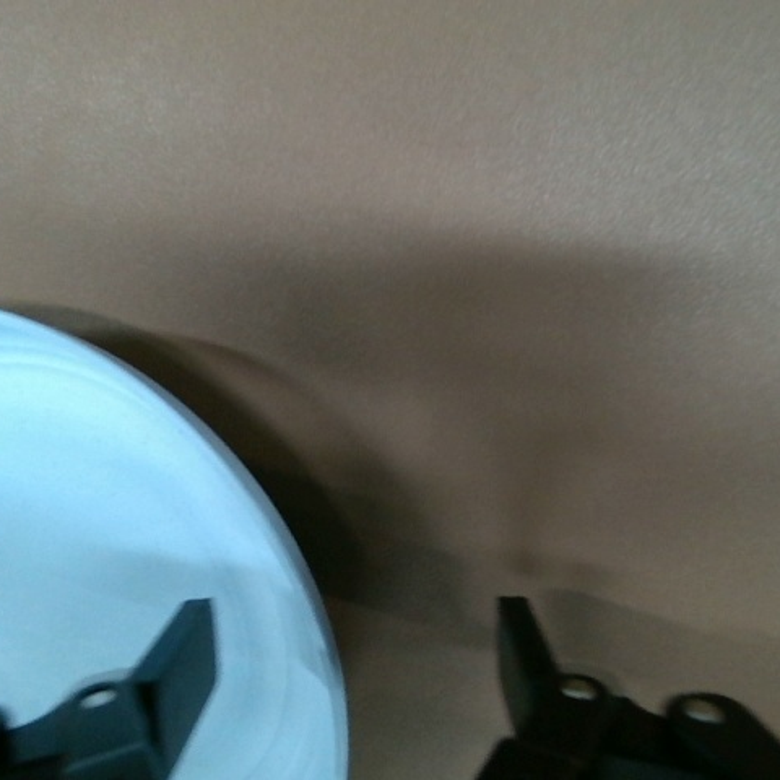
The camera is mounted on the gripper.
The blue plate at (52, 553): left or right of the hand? left
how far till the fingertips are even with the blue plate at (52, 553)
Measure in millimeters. 32
